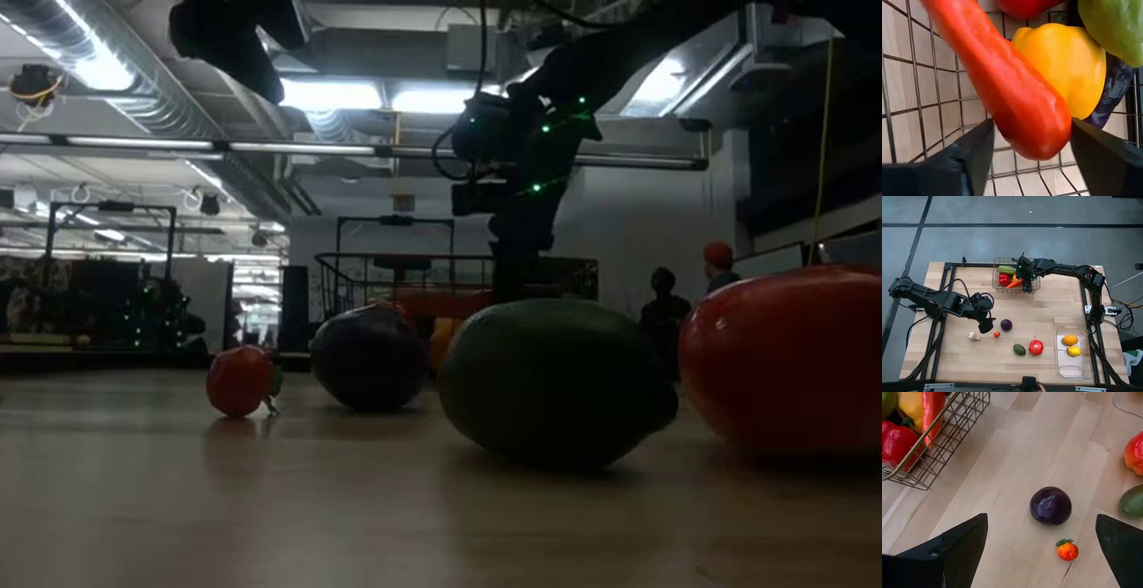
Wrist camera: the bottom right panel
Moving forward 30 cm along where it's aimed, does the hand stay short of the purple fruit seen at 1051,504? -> no
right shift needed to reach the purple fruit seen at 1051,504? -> yes
